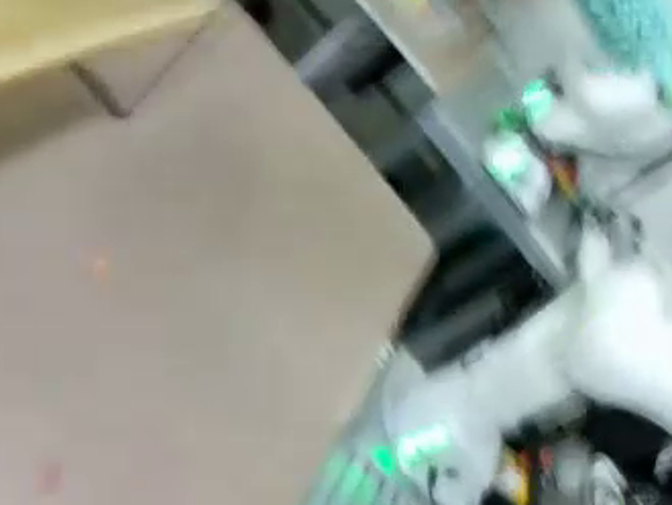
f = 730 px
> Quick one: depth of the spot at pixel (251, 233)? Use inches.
About 33 in
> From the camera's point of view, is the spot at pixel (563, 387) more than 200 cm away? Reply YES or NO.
NO
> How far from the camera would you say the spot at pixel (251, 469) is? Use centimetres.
About 63 cm
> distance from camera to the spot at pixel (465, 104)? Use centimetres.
About 273 cm
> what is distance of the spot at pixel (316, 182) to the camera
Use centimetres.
About 105 cm
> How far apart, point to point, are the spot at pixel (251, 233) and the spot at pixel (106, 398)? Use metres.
About 0.33 m
